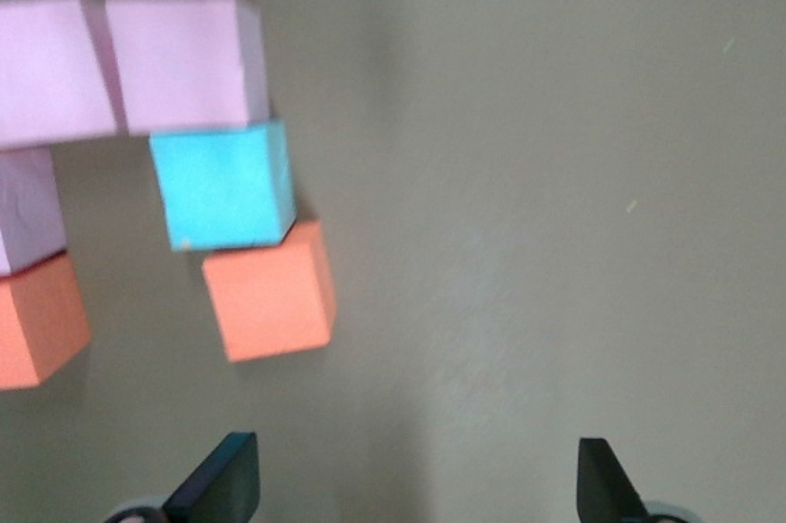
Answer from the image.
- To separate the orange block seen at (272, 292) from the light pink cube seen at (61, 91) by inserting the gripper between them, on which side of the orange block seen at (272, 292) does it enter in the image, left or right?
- Left
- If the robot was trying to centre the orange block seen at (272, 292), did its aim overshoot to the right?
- Yes
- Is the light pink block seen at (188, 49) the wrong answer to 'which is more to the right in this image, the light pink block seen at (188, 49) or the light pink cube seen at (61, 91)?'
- No
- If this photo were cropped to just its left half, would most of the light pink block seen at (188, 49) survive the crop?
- Yes
